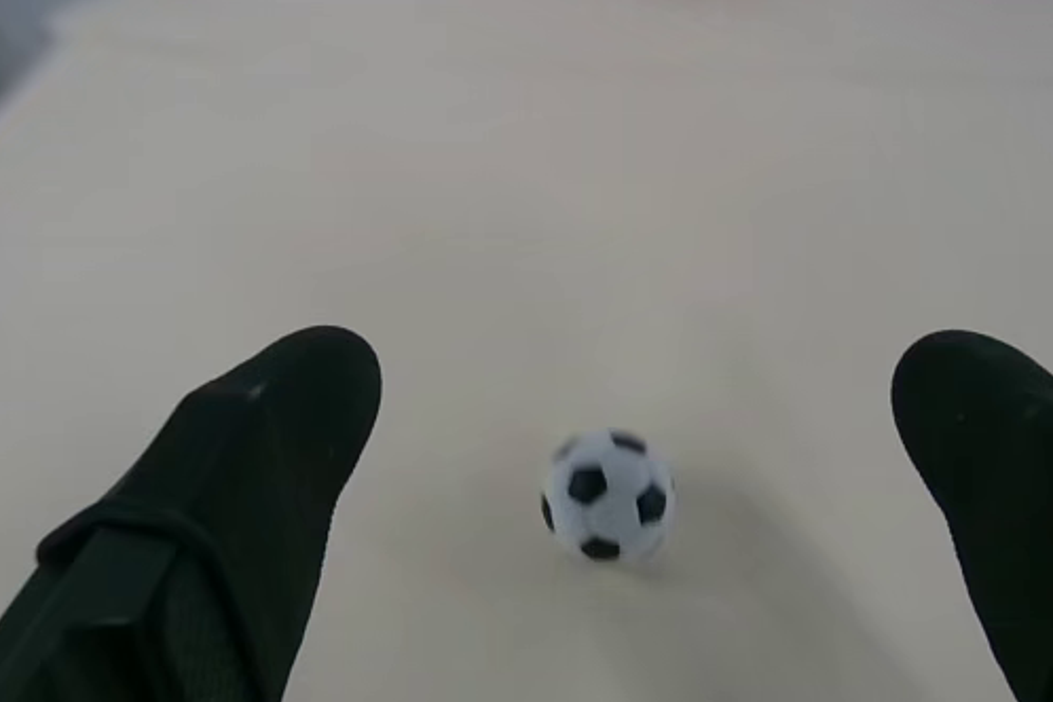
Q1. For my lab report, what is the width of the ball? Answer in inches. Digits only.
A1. 0.9

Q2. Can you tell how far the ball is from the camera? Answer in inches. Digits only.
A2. 5.8

